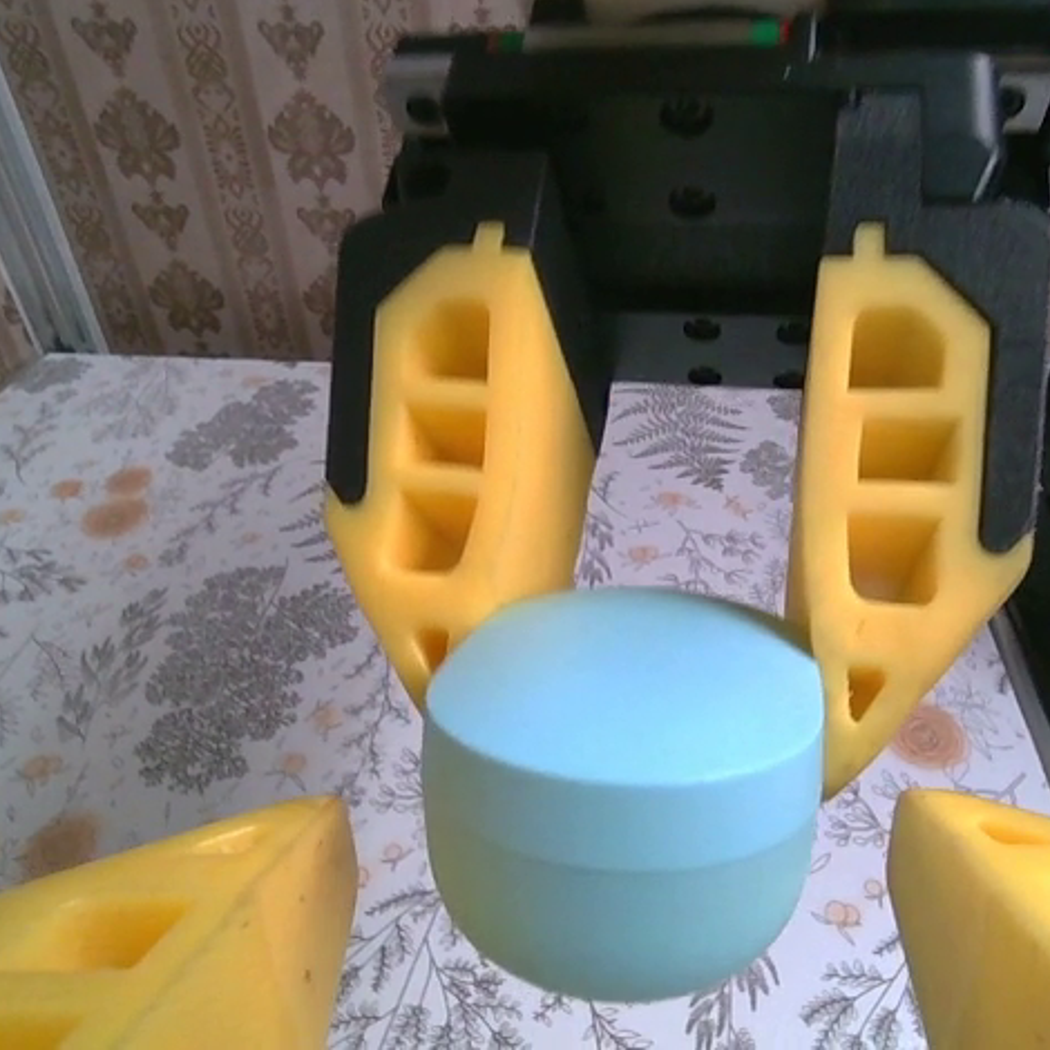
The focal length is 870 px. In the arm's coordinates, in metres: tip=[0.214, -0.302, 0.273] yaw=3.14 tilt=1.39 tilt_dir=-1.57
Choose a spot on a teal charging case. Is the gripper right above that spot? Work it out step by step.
Teal charging case: at (624, 736)
Spot straight below the gripper: (620, 833)
Offset right in the picture ≈ 0.001 m
Offset up in the picture ≈ -0.007 m, after correcting for the viewing angle (in raw pixels, the point is above the landing spot)
Picture right, in the arm's axes = (cos(yaw), sin(yaw)) = (cos(3.14), sin(3.14)) = (-1.000, 0.002)
Picture up, in the arm's axes = (-sin(yaw), cos(yaw)) = (-0.002, -1.000)
Move = offset right × picture right + offset up × picture up = 0.001 × (-1.000, 0.002) + (-0.007) × (-0.002, -1.000) = (-0.001, 0.007) m
Target = tip + move = (0.214, -0.302) + (-0.001, 0.007) = (0.213, -0.295) m
Length of the move = √((-0.001)² + 0.007²) = 0.007 m
Lined up (within 0.02 m)? 0.007 < 0.02, so yes
